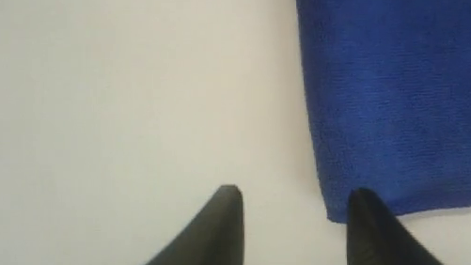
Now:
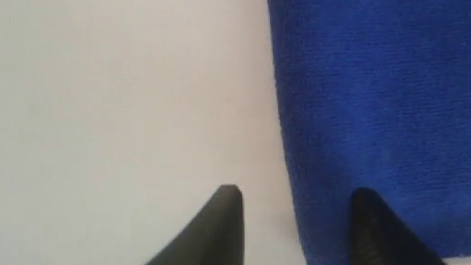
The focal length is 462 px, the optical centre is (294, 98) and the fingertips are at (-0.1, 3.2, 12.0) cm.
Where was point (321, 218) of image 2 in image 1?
[337, 170]
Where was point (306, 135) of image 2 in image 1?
[327, 110]
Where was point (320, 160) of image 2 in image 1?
[338, 129]
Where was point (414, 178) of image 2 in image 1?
[410, 146]
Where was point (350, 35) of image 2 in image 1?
[361, 33]
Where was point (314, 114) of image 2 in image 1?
[333, 93]
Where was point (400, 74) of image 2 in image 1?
[400, 64]
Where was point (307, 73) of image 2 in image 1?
[328, 61]
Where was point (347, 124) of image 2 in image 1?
[358, 102]
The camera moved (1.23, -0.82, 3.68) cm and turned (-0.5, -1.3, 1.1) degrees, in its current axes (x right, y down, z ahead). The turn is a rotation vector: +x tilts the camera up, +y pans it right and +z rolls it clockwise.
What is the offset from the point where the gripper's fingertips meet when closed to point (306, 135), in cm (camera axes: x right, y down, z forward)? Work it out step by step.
Same point in image 1: (327, 110)
Lens distortion: small
Without the rotation = (327, 110) rotated by (0.5, 1.3, -1.1) degrees = (338, 105)
Disparity in x = 338 - 306 = 32 px
Pixels from centre = 338 - 294 = 44 px
Depth = (focal length × move right - pixels from centre × move ahead) / disparity = (462 × 1.23 - 44 × 3.68) / 32 = (568.26 - 161.92) / 32 = 406.34 / 32 = 12.7 cm
Right of the camera = (x - centre x) × depth / focal length = (306 - 294) × 12.7 / 462 = 0.3 cm
Down from the camera = (y - centre y) × depth / focal length = (135 - 98) × 12.7 / 462 = 1.0 cm
From the fingertips = (right, down, depth) - fingertips = (0.3, 1.0, 12.7) - (-0.1, 3.2, 12.0) = (0.4, -2.2, 0.7) cm
Between the fingers? maybe
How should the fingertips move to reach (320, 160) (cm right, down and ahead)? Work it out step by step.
Same point in image 1: (338, 129)
Lens distortion: small
Without the rotation = (338, 129) rotated by (0.5, 1.3, -1.1) degrees = (349, 124)
Disparity in y = 124 - 160 = -36 px
Pixels from centre = 124 - 98 = 26 px
Depth = (focal length × move down - pixels from centre × move ahead) / disparity = (462 × (-0.82) - 26 × 3.68) / (-36) = (-378.84 - 95.68) / (-36) = -474.52 / (-36) = 13.2 cm
Right of the camera = (x - centre x) × depth / focal length = (320 - 294) × 13.2 / 462 = 0.7 cm
Down from the camera = (y - centre y) × depth / focal length = (160 - 98) × 13.2 / 462 = 1.8 cm
From the fingertips = (right, down, depth) - fingertips = (0.7, 1.8, 13.2) - (-0.1, 3.2, 12.0) = (0.8, -1.4, 1.2) cm
Between the fingers? no
